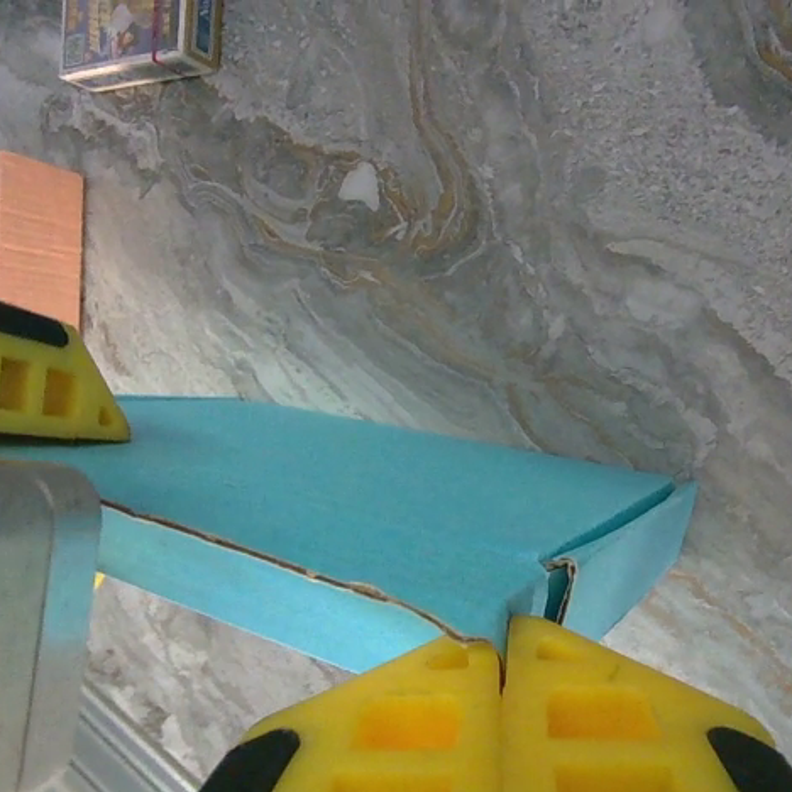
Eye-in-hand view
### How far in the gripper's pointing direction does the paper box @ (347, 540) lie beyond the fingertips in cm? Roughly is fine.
2cm.

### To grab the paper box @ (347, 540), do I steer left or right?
Left.

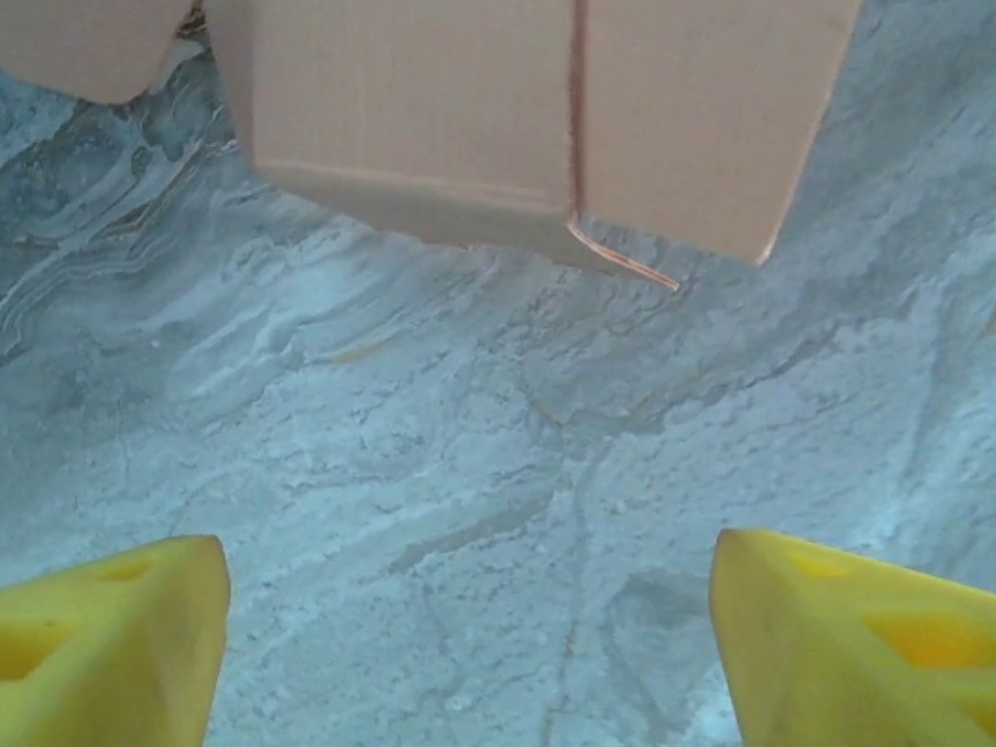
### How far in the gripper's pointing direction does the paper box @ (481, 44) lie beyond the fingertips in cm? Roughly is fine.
6cm.

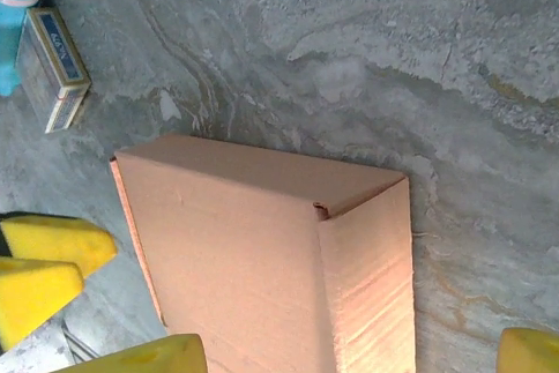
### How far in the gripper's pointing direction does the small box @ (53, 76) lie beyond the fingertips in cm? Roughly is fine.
24cm.

